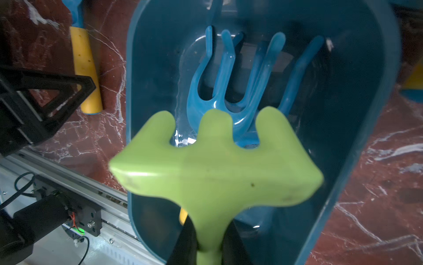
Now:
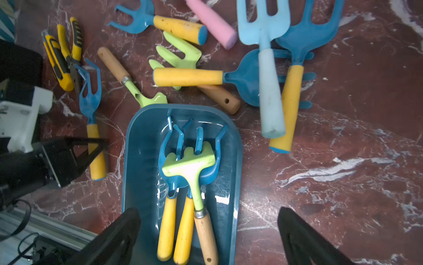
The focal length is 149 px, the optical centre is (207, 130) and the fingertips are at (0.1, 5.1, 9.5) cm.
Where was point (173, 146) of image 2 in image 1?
[209, 82]
